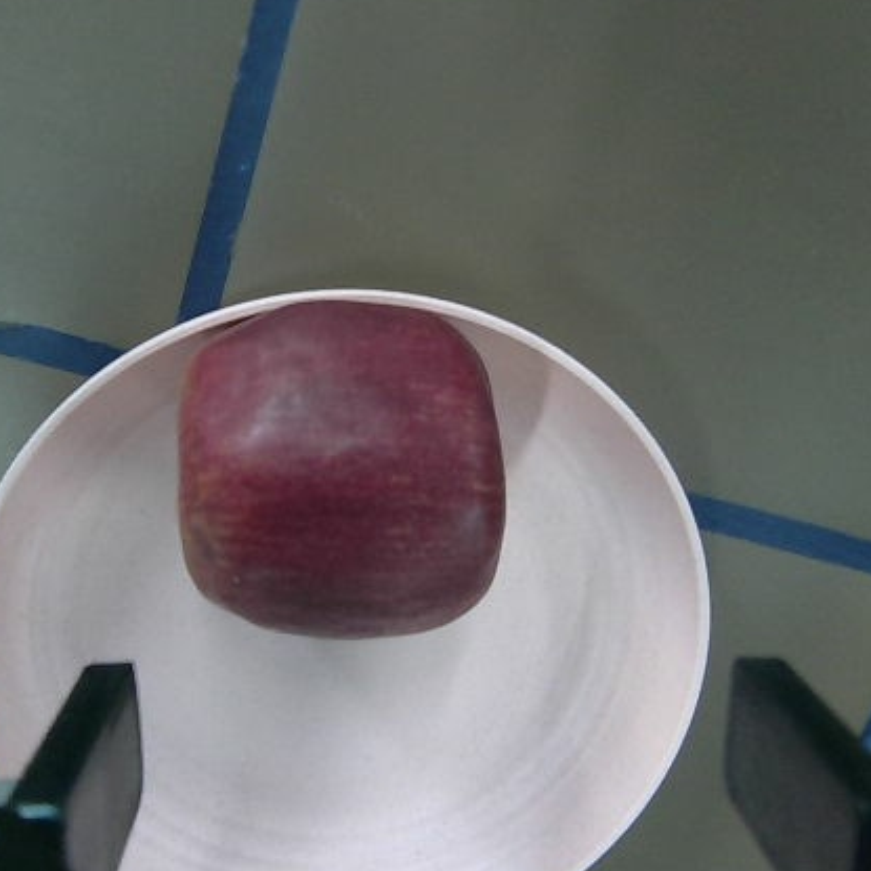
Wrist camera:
the bowl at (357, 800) offset from gripper (L/R) ... left by 1.5 centimetres
the dark red apple offset from gripper (L/R) ... left by 1.6 centimetres
Gripper-view vertical move to the bowl ... down
